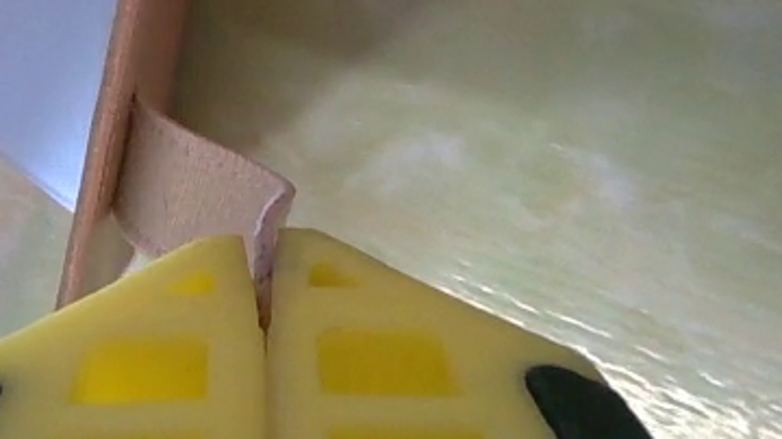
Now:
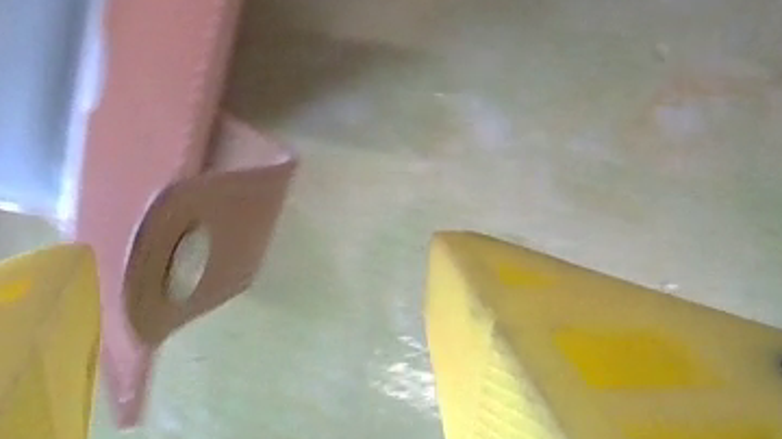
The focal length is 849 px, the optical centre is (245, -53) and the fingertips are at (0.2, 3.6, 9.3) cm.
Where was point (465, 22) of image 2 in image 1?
[595, 69]
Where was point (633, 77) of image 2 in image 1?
out of view
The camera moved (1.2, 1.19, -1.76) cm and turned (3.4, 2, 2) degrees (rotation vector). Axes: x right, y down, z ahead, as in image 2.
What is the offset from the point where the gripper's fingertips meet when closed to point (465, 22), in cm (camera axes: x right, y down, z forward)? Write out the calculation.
Match in image 1: (595, 69)
Lens distortion: small
Corrected for the turn = (595, 69) rotated by (-3.4, -2, -2) degrees = (569, 107)
Parallax in x = 569 - 465 = 104 px
Pixels from centre = 569 - 245 = 324 px
Depth = (focal length * move right - pixels from centre * move ahead) / parallax = (849 * 1.2 - 324 * (-1.76)) / 104 = (1018.8 - (-570.24)) / 104 = 1589.04 / 104 = 15.3 cm
Right of the camera = (x - centre x) * depth / focal length = (465 - 245) * 15.3 / 849 = 4.0 cm
Down from the camera = (y - centre y) * depth / focal length = (22 - (-53)) * 15.3 / 849 = 1.4 cm
From the fingertips = (right, down, depth) - fingertips = (4.0, 1.4, 15.3) - (0.2, 3.6, 9.3) = (3.8, -2.2, 6.0) cm
Is that point where the fingertips would close? no
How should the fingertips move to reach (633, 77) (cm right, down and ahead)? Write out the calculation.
Match in image 1: out of view, so can't triangulate
Estimated depth: about 13.3 cm
Right of the camera = (x - centre x) * depth / focal length = (633 - 245) * 13.3 / 849 = 6.1 cm
Down from the camera = (y - centre y) * depth / focal length = (77 - (-53)) * 13.3 / 849 = 2.0 cm
From the fingertips = (right, down, depth) - fingertips = (6.1, 2.0, 13.3) - (0.2, 3.6, 9.3) = (5.9, -1.6, 4.0) cm
Is that point where the fingertips would close? no
